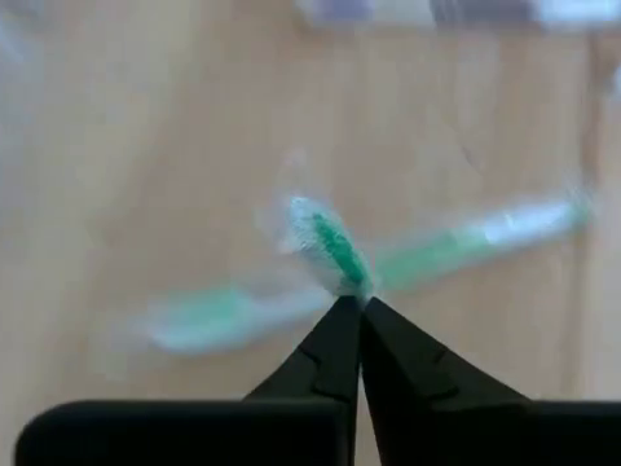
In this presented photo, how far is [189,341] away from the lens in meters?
0.147

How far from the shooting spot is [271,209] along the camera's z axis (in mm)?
165

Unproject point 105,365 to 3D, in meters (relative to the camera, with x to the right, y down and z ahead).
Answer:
(-0.069, 0.045, 0.141)

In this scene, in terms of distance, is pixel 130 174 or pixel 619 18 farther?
pixel 619 18

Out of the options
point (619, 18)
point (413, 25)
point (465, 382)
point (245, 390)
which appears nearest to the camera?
point (465, 382)

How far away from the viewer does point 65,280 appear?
0.146 m

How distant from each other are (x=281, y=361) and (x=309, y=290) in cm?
2.8

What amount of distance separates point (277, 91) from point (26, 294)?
12.2 centimetres

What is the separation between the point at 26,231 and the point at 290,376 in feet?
0.426

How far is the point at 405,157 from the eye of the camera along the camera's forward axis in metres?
0.181

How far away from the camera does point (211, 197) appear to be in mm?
162

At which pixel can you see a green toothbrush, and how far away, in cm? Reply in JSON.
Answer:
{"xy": [333, 250], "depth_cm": 16.3}

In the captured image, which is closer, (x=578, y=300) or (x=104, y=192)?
(x=104, y=192)

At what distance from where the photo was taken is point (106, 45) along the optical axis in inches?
6.77

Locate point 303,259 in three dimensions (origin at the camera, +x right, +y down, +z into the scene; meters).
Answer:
(-0.003, 0.010, 0.161)

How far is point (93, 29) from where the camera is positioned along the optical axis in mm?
173

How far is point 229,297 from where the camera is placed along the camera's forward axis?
0.153 metres

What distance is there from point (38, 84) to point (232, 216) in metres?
0.091
